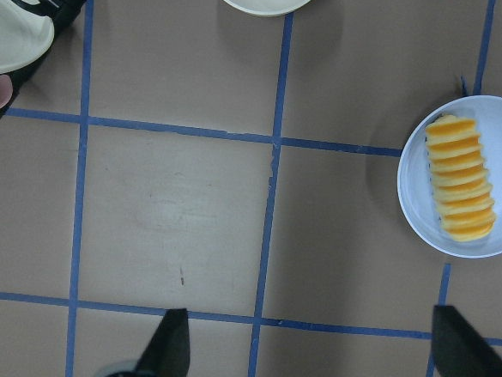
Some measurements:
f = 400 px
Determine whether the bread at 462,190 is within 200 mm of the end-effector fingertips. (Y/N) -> N.
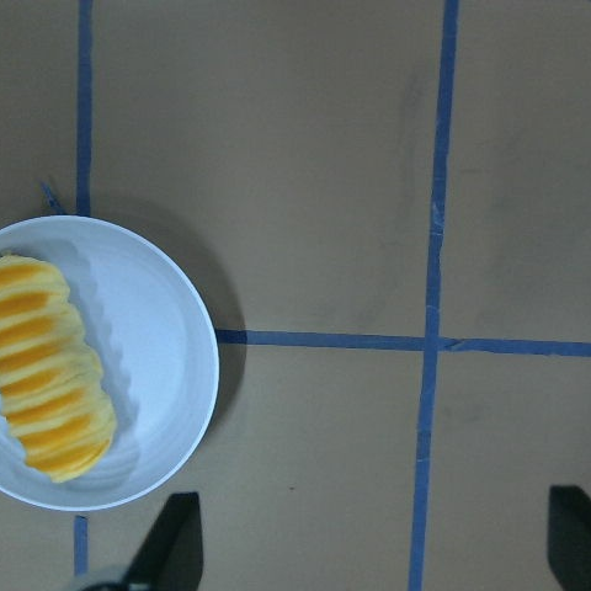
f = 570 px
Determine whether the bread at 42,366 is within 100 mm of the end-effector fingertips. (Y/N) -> N.
